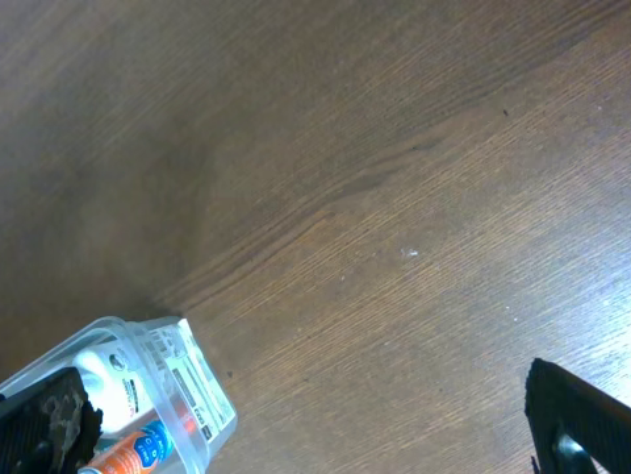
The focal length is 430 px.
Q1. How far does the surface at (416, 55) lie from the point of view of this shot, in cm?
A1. 33.9

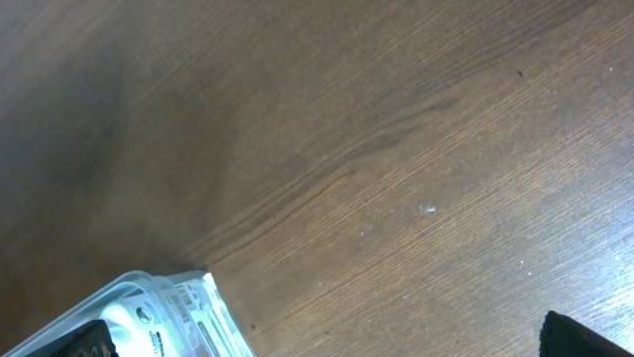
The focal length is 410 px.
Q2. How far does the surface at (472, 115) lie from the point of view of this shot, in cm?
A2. 32.8

